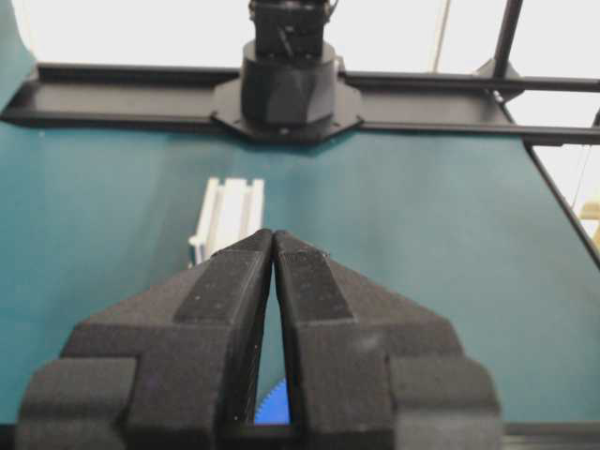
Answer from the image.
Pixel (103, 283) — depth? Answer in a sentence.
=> Pixel (103, 283) has a depth from the camera of 55.6 centimeters.
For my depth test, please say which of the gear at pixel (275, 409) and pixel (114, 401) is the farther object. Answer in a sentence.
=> Seen from the camera, of the gear at pixel (275, 409) and pixel (114, 401) the further one is the gear at pixel (275, 409).
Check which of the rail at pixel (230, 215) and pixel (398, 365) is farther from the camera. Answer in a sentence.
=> Comparing how far the rail at pixel (230, 215) and pixel (398, 365) are from the camera, the farther is the rail at pixel (230, 215).
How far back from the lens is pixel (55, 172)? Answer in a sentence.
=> The distance from the camera to pixel (55, 172) is 73.8 centimeters.
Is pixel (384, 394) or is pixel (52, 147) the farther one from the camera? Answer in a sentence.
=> As for pixel (384, 394) and pixel (52, 147), the farther away is pixel (52, 147).
